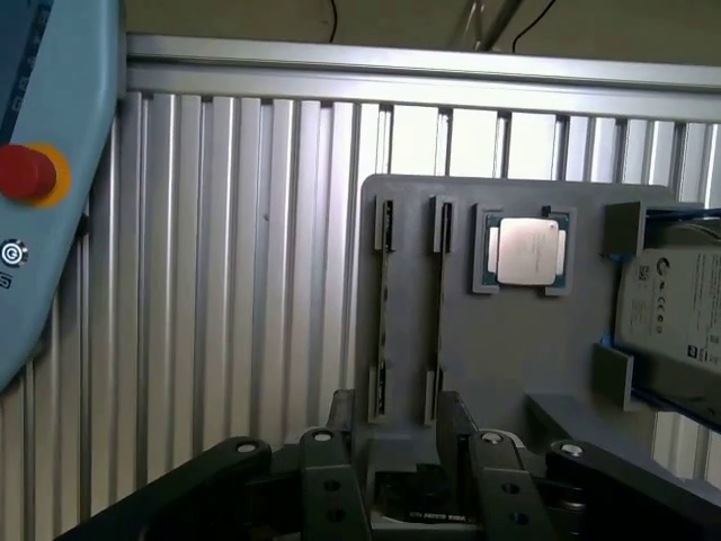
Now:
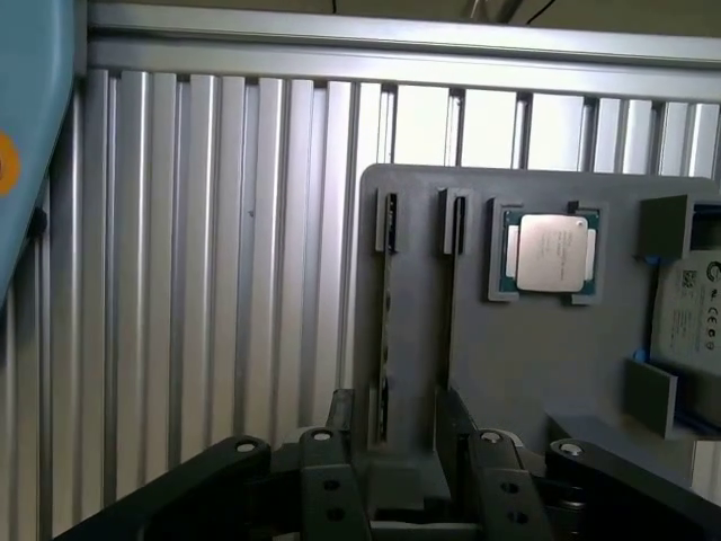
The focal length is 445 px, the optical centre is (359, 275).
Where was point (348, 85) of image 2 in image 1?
[351, 105]
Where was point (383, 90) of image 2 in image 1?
[381, 109]
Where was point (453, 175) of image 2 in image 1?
[442, 183]
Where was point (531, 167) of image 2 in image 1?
[510, 175]
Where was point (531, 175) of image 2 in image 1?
[509, 183]
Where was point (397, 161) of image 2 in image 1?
[393, 171]
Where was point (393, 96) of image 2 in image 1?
[390, 114]
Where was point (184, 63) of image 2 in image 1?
[207, 86]
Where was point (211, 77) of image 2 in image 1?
[231, 98]
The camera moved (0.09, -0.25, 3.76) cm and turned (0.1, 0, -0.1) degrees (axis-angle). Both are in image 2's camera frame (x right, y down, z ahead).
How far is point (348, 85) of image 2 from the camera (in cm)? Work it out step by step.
In image 1: (351, 105)
Lens distortion: small
With the camera's turn undone = (351, 105) rotated by (-0.1, 0, 0.1) degrees = (351, 106)
Disparity in y = 106 - 85 = 21 px
Pixels from centre = 106 - 275 = -169 px
Depth = (focal length × move down - pixels from centre × move ahead) / disparity = (445 × (-0.25) - (-169) × 3.76) / 21 = (-111.25 - (-635.44)) / 21 = 524.19 / 21 = 25.0 cm
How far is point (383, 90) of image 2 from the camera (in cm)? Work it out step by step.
In image 1: (381, 109)
Lens distortion: small
With the camera's turn undone = (381, 109) rotated by (-0.1, 0, 0.1) degrees = (381, 110)
Disparity in y = 110 - 90 = 20 px
Pixels from centre = 110 - 275 = -165 px
Depth = (focal length × move down - pixels from centre × move ahead) / disparity = (445 × (-0.25) - (-165) × 3.76) / 20 = (-111.25 - (-620.4)) / 20 = 509.15 / 20 = 25.5 cm
